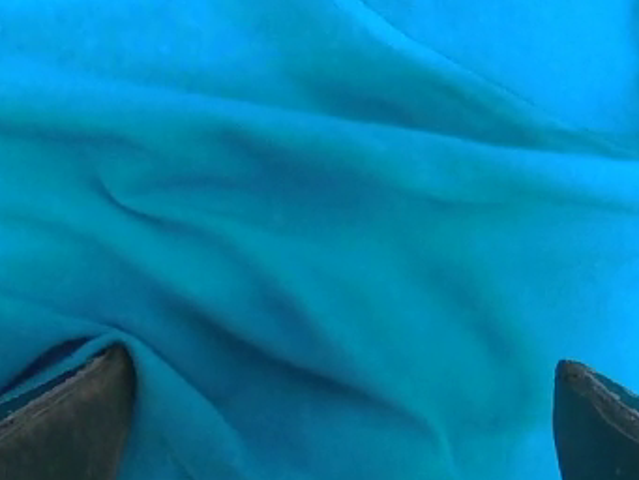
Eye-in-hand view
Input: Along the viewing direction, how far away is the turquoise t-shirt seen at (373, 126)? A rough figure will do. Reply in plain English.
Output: Seen from the camera, the turquoise t-shirt seen at (373, 126) lies at a depth of 160mm.
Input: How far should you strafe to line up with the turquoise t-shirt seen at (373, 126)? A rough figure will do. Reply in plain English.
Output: The TCP must translate sideways to align with the turquoise t-shirt seen at (373, 126), by 6mm right.
